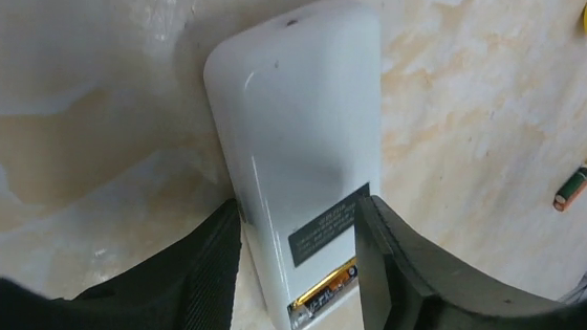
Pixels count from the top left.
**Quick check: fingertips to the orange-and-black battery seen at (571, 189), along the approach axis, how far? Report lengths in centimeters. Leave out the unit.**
14.7

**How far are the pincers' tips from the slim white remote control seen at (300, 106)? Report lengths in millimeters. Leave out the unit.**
39

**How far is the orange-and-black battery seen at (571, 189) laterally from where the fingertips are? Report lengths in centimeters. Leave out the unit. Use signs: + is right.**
+23.7

